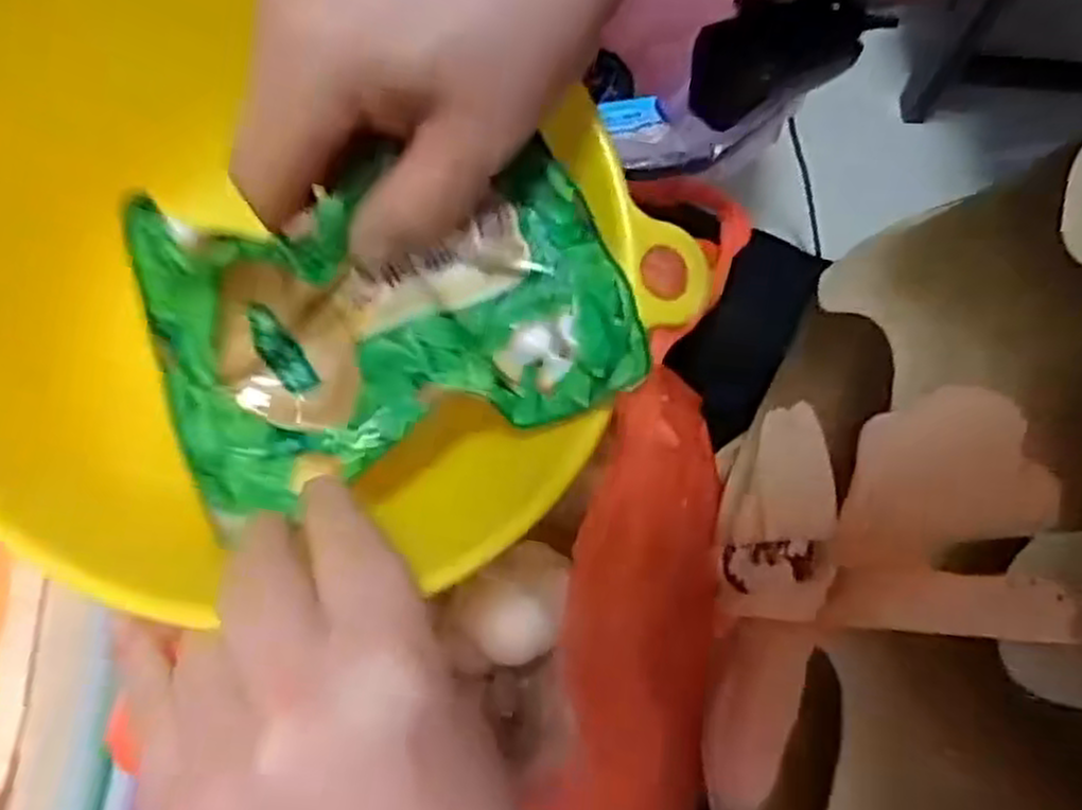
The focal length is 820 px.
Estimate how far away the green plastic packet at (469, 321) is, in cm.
25.7
